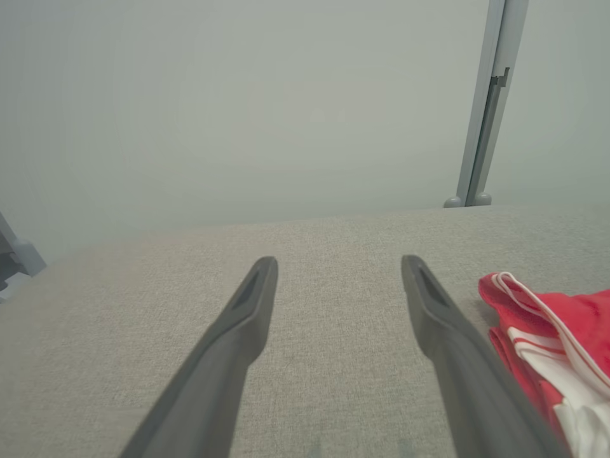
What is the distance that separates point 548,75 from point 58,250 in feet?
3.527

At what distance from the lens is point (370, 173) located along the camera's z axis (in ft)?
2.121

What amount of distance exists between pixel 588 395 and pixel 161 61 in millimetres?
669

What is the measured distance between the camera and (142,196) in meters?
0.661

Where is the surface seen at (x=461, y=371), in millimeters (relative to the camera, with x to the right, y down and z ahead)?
(34, 31, 63)

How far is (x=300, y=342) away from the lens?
22.4 centimetres

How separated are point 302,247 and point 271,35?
39.5 cm

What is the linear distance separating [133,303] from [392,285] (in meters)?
0.232

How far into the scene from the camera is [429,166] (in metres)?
0.641

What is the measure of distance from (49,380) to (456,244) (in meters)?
0.360

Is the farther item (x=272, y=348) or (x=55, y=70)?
(x=55, y=70)

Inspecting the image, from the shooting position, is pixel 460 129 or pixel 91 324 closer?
pixel 91 324

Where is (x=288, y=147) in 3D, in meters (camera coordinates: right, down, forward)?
(-0.030, -0.158, 0.619)

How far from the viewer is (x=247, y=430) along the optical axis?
0.177 metres

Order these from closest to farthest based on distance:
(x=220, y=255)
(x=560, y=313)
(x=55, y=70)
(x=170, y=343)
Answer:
(x=560, y=313)
(x=170, y=343)
(x=220, y=255)
(x=55, y=70)

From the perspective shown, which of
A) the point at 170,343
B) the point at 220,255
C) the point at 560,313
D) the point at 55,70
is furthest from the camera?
the point at 55,70

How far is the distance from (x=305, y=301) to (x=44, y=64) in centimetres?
60.5

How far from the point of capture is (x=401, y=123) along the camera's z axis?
1.963 ft

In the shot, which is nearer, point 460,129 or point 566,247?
point 566,247

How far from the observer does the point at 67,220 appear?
68.3 cm

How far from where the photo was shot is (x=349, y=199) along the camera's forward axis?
0.674 metres

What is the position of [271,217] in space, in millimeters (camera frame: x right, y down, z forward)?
(-70, -25, 688)

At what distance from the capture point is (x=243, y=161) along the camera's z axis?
0.632 meters
